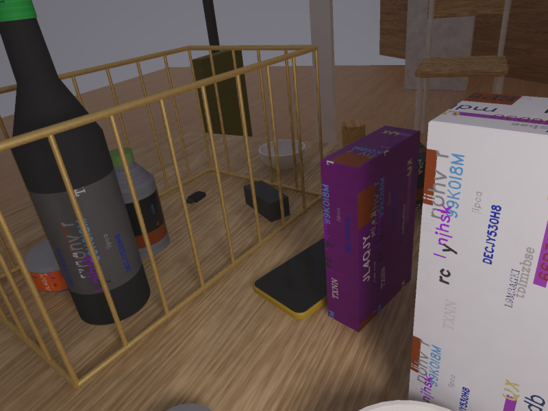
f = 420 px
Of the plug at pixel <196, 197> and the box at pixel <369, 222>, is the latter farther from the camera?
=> Nope
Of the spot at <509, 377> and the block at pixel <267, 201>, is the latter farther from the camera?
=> Yep
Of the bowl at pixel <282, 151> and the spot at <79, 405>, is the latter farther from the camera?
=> Nope
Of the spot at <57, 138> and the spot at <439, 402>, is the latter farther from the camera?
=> Nope
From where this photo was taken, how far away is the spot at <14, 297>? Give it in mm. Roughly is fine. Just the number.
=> 485
